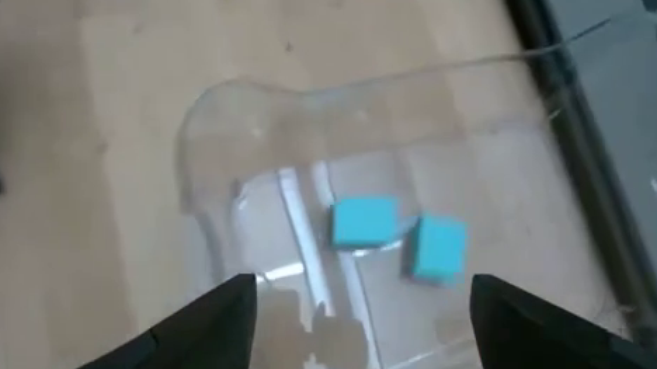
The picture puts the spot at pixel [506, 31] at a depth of 34.0 centimetres.
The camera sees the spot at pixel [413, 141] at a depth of 30.8 centimetres.
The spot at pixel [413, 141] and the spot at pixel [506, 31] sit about 11.4 centimetres from each other.
